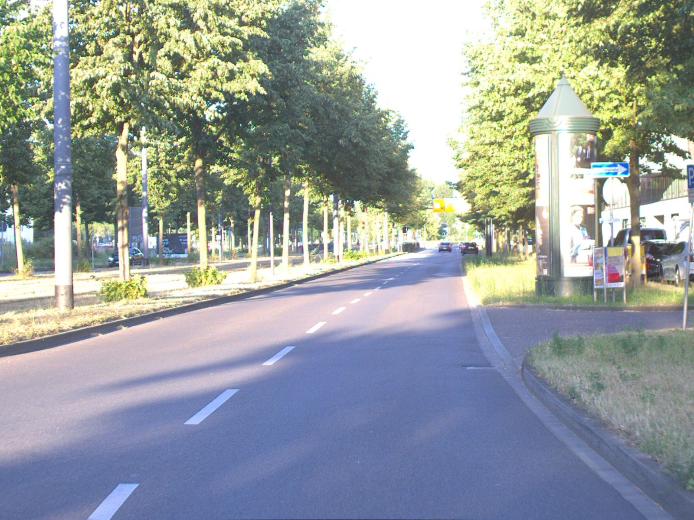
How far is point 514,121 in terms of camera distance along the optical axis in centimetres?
4206

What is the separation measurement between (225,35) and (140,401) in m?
18.3

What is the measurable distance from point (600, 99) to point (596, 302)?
8310mm

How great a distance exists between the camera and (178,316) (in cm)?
2847

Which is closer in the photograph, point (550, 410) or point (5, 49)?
point (550, 410)

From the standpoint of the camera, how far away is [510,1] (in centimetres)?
4106

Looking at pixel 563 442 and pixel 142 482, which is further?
pixel 563 442

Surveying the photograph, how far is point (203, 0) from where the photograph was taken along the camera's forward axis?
3268 cm

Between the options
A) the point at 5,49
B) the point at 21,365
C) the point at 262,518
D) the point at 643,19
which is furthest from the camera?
the point at 5,49

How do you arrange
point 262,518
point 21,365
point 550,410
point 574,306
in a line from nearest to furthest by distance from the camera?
1. point 262,518
2. point 550,410
3. point 21,365
4. point 574,306

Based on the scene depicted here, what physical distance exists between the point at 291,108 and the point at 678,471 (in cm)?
3610

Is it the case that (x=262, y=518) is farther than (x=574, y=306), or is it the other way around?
(x=574, y=306)

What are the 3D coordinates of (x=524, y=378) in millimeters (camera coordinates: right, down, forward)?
(2001, 1332, 16795)

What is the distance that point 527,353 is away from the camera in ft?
64.6

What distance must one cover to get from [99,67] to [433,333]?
1080 cm

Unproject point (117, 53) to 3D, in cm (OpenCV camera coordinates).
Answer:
(-476, -427, 3079)

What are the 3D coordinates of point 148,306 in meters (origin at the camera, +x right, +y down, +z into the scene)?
(-3.76, 0.87, 28.11)

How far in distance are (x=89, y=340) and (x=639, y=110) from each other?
69.4 ft

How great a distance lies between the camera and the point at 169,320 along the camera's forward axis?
27.0 m

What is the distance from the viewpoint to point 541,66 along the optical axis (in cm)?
3834

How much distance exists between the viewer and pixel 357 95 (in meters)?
62.1

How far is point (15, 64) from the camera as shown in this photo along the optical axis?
2138 cm

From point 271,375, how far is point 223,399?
104 inches
